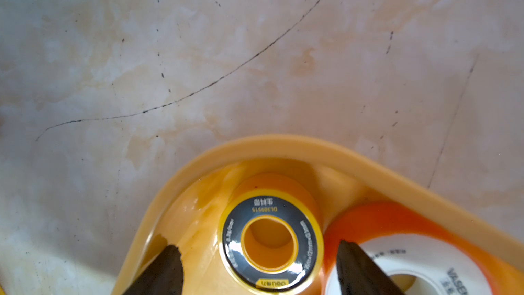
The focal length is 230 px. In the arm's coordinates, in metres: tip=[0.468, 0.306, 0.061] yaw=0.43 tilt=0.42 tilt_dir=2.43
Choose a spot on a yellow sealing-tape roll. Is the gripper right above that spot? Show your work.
Yellow sealing-tape roll: at (269, 230)
Where the gripper would land: (272, 223)
Gap right in the image ≈ -0.002 m
Gap up in the image ≈ -0.004 m
Image right, in the arm's axes = (cos(yaw), sin(yaw)) = (cos(0.43), sin(0.43)) = (0.909, 0.417)
Image up, in the arm's axes = (-sin(yaw), cos(yaw)) = (-0.417, 0.909)
Move = gap right × image right + gap up × image up = -0.002 × (0.909, 0.417) + (-0.004) × (-0.417, 0.909) = (0.000, -0.004) m
New position = tip + move = (0.468, 0.306) + (0.000, -0.004) = (0.468, 0.302) m
Distance to move = √(0.000² + (-0.004)²) = 0.004 m
Lined up (within 0.02 m)? 0.004 < 0.02, so yes
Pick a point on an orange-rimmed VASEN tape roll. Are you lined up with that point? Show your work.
Orange-rimmed VASEN tape roll: at (434, 265)
Where the gripper would land: (272, 223)
Gap right in the image ≈ 0.072 m
Gap up in the image ≈ -0.004 m
Image right, in the arm's axes = (cos(yaw), sin(yaw)) = (cos(0.43), sin(0.43)) = (0.909, 0.417)
Image up, in the arm's axes = (-sin(yaw), cos(yaw)) = (-0.417, 0.909)
Move = gap right × image right + gap up × image up = 0.072 × (0.909, 0.417) + (-0.004) × (-0.417, 0.909) = (0.067, 0.026) m
New position = tip + move = (0.468, 0.306) + (0.067, 0.026) = (0.535, 0.332) m
Distance to move = √(0.067² + 0.026²) = 0.072 m
Lined up (within 0.02 m)? 0.072 ≥ 0.02, so no
